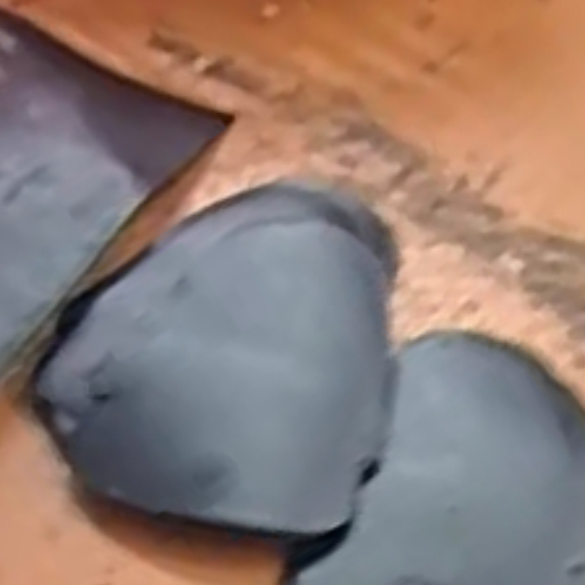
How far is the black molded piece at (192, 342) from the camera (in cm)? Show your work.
Endpoints: (36, 372), (392, 372)
Actual size ~ 12.8 cm
Size in the image = 392 - 36 = 356 px
Focal length ~ 1580 px
Depth = focal length * actual size / size in the image = 1580 * 12.8 / 356 = 56.8 cm
